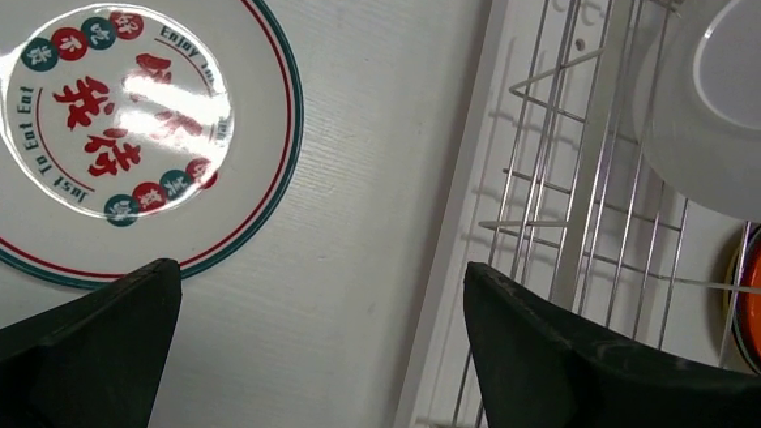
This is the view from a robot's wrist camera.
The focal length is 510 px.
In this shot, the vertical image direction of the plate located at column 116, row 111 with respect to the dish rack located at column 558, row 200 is up.
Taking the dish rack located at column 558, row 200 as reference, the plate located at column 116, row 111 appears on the left side in the photo.
